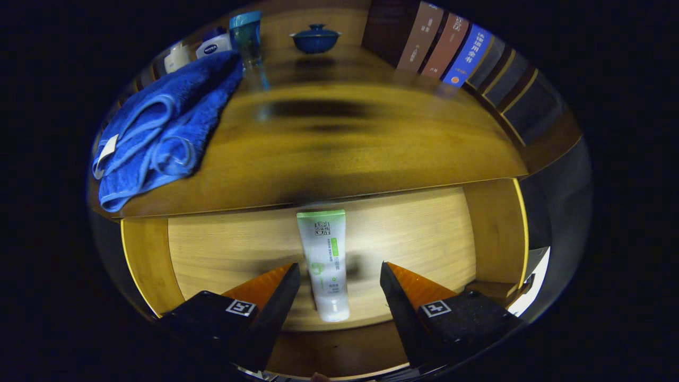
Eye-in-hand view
Query: what is distance of the wooden countertop at (345, 154) to the camera
Tell me briefly.
Result: It's 10.3 centimeters away.
Query: The surface at (391, 245) is how far from the camera? Tell me briefly.
Result: Around 18.0 centimeters.
Query: What's the distance to the surface at (271, 309) from the camera position? Tell me briefly.
Result: 7.0 centimeters.
